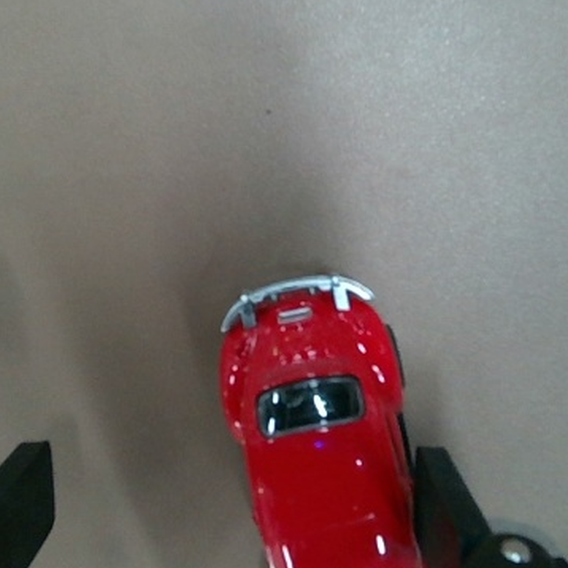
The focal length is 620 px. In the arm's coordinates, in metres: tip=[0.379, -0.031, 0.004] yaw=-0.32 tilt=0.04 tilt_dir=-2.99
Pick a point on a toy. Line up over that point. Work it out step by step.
Toy: at (322, 476)
Where the gripper would land: (240, 457)
Offset right in the picture ≈ 0.021 m
Offset up in the picture ≈ 0.010 m, ignoring height (the point only appears below the landing spot because of the viewpoint)
Picture right, in the arm's axes = (cos(yaw), sin(yaw)) = (cos(-0.32), sin(-0.32)) = (0.949, -0.315)
Picture up, in the arm's axes = (-sin(yaw), cos(yaw)) = (0.315, 0.949)
Move = offset right · picture right + offset up · picture up = 0.021 · (0.949, -0.315) + 0.010 · (0.315, 0.949) = (0.023, 0.003) m
Goal = tip + move = (0.379, -0.031) + (0.023, 0.003) = (0.402, -0.028) m
Distance to move = √(0.023² + 0.003²) = 0.023 m
Already lined up (within 0.02 m)? 0.023 ≥ 0.02, so no
